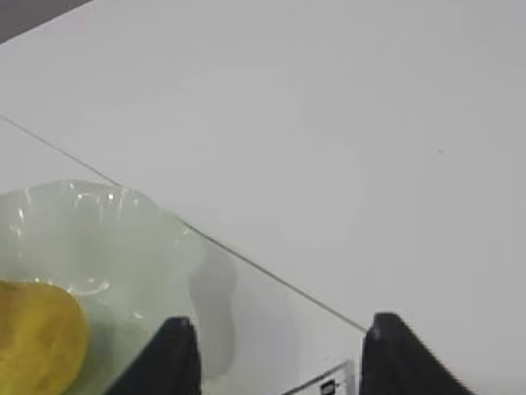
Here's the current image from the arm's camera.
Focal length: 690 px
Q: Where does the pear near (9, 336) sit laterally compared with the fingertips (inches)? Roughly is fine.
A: 5 in left
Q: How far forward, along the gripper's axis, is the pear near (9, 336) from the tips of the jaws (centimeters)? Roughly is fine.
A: 20 cm
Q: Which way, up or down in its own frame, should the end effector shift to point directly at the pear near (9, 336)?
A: down
